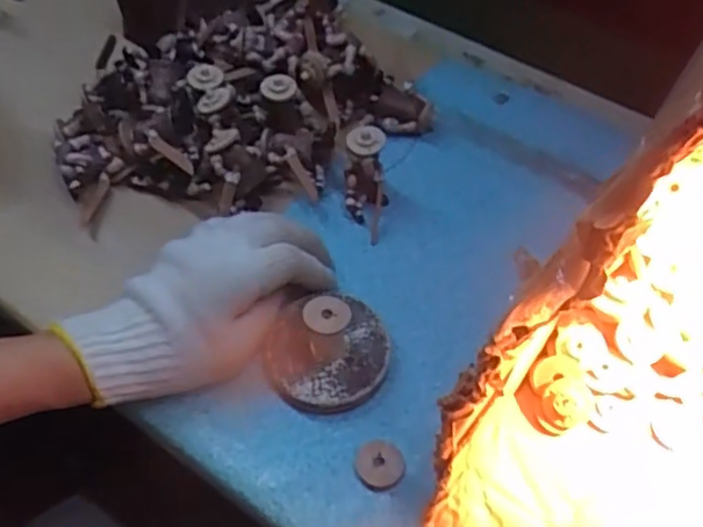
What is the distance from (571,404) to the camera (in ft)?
1.280

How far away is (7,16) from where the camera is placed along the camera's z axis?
64.5 centimetres

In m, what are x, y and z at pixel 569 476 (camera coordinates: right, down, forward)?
(0.124, 0.121, 0.389)

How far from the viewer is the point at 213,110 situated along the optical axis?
0.510 m

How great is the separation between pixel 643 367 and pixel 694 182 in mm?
120

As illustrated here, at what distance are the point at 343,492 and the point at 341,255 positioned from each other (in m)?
0.171

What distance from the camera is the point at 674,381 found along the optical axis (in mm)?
412

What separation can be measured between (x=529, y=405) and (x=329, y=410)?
119mm

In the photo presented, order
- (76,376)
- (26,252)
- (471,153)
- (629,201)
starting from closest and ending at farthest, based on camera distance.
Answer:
(629,201) < (76,376) < (26,252) < (471,153)

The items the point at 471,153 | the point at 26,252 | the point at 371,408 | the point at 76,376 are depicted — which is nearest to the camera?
the point at 76,376

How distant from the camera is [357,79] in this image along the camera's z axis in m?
0.559

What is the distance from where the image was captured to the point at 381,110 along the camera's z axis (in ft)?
1.840

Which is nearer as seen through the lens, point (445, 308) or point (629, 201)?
point (629, 201)

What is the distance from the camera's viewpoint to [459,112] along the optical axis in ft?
1.874

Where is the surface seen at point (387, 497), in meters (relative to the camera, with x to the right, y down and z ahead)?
(0.021, 0.134, 0.395)

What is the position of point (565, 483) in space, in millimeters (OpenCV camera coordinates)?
(120, 124, 386)

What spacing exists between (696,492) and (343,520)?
20.1cm

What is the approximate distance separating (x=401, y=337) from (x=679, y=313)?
0.172 meters

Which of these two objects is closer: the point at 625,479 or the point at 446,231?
the point at 625,479

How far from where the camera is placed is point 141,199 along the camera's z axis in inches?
20.54

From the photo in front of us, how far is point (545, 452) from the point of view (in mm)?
396

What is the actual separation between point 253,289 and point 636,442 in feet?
0.801

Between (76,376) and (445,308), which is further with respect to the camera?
(445,308)
